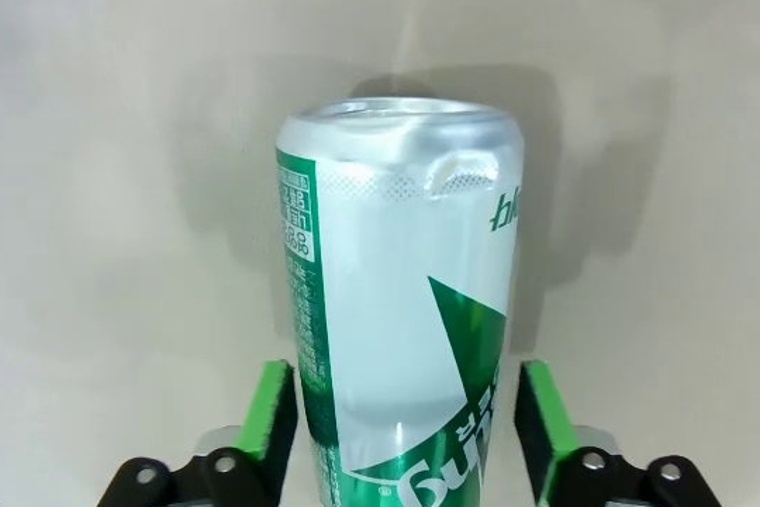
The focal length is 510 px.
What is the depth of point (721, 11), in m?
0.11
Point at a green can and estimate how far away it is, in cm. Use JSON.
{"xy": [396, 295], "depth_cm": 9.7}
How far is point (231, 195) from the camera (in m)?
0.14
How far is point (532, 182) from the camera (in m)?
0.14
